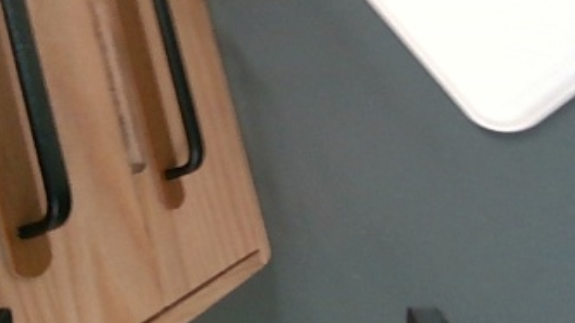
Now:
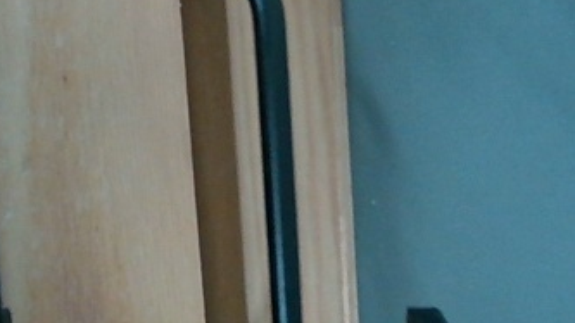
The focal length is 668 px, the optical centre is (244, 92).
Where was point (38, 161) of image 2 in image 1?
[56, 19]
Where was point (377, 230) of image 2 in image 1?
[250, 118]
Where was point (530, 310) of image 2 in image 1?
[341, 132]
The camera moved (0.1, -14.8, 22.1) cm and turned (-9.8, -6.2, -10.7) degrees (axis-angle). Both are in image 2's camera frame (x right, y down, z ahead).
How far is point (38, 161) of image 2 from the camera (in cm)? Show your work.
Match in image 1: (56, 19)
Lens distortion: small
With the camera's turn undone = (56, 19) rotated by (9.8, 6.2, 10.7) degrees = (154, -124)
Shift in y = -124 - 161 = -285 px
Pixels from centre = -124 - 92 = -216 px
Depth = (focal length * move down - pixels from centre * move ahead) / shift = (668 * (-14.8) - (-216) * 22.1) / (-285) = (-9886.4 - (-4773.6)) / (-285) = -5112.8 / (-285) = 17.9 cm
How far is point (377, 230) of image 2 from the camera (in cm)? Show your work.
Match in image 1: (250, 118)
Lens distortion: small
With the camera's turn undone = (250, 118) rotated by (9.8, 6.2, 10.7) degrees = (328, 11)
Shift in y = 11 - 230 = -219 px
Pixels from centre = 11 - 92 = -81 px
Depth = (focal length * move down - pixels from centre * move ahead) / shift = (668 * (-14.8) - (-81) * 22.1) / (-219) = (-9886.4 - (-1790.1)) / (-219) = -8096.3 / (-219) = 37.0 cm
